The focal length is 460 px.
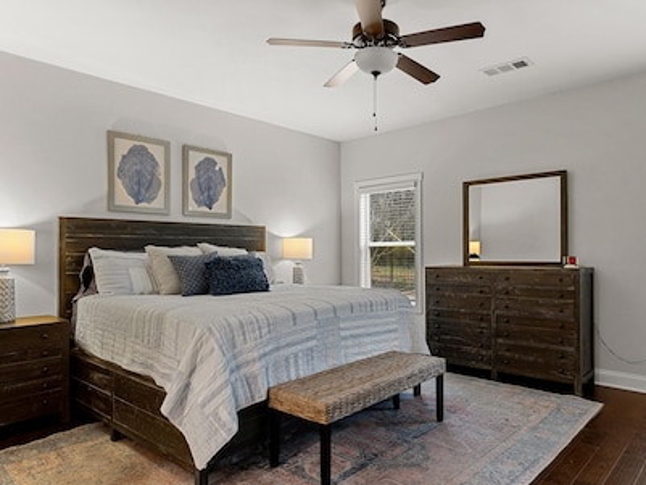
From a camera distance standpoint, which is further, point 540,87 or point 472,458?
point 540,87

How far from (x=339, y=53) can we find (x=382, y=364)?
2.32m

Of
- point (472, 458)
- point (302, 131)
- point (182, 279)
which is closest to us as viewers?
point (472, 458)

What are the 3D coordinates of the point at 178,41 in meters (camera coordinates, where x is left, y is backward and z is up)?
(1.01, -3.40, 1.43)

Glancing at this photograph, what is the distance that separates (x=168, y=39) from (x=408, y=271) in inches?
139

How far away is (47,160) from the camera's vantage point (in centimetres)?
385

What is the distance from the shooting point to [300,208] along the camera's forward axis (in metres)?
5.76

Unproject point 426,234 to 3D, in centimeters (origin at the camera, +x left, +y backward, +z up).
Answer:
(-123, -529, 9)

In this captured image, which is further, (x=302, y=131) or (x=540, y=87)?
(x=302, y=131)

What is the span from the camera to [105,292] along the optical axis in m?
3.60

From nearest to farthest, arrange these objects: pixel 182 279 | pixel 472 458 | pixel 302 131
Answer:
pixel 472 458 → pixel 182 279 → pixel 302 131

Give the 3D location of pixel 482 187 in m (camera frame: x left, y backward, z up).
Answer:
(-1.71, -4.73, 0.58)

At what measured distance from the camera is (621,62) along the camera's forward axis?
3502 mm

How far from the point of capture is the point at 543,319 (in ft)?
12.3

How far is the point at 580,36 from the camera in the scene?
3.10 m

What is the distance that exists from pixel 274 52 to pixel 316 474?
115 inches

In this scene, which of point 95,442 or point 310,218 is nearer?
point 95,442

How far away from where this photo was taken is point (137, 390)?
2.71 m

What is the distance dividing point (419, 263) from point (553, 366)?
80.0 inches

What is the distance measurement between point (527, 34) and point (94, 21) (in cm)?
290

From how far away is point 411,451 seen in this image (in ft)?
8.56

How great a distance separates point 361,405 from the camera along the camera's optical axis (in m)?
2.40

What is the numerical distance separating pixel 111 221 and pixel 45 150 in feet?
2.35
